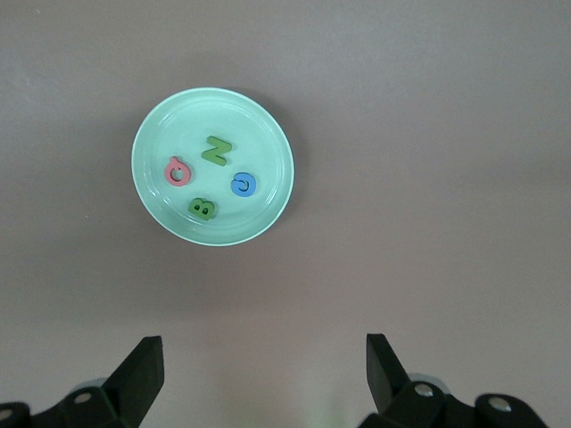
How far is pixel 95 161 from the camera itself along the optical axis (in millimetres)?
441

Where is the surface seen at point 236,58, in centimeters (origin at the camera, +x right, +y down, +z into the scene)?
(-5.9, -18.4, 40.3)

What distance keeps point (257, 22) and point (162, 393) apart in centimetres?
57.7

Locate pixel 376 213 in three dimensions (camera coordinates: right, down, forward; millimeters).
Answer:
(123, -3, 474)

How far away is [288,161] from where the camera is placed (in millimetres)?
424

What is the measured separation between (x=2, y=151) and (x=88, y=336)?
29.3 cm

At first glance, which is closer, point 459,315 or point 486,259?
point 486,259

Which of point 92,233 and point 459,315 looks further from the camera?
point 459,315

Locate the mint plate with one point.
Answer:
[268,134]

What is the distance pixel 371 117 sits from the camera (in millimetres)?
429

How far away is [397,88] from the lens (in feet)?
1.37

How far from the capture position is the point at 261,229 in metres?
0.45

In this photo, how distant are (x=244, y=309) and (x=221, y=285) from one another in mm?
53

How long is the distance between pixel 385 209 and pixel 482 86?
19.1 centimetres

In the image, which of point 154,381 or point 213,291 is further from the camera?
point 213,291

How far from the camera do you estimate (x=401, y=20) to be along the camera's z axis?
0.39 meters

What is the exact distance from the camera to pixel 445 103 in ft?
1.40

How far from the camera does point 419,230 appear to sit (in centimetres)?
48.4
